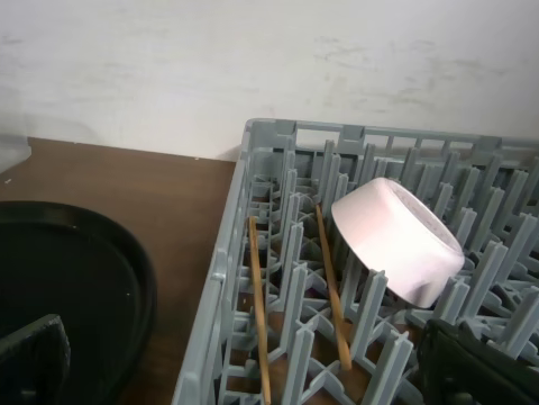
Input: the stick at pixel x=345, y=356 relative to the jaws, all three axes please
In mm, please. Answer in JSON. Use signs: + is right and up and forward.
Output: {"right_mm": 81, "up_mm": -150, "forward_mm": 131}
